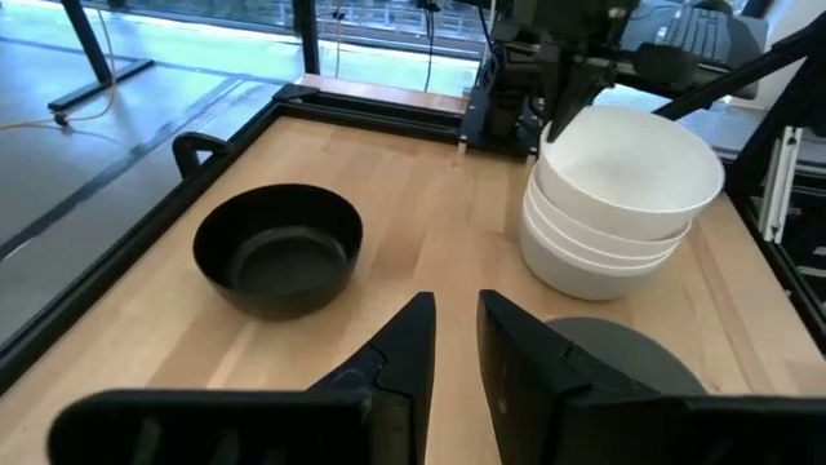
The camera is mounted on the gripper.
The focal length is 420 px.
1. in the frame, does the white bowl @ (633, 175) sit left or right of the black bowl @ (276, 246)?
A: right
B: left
A
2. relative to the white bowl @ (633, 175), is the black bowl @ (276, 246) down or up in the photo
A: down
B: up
A
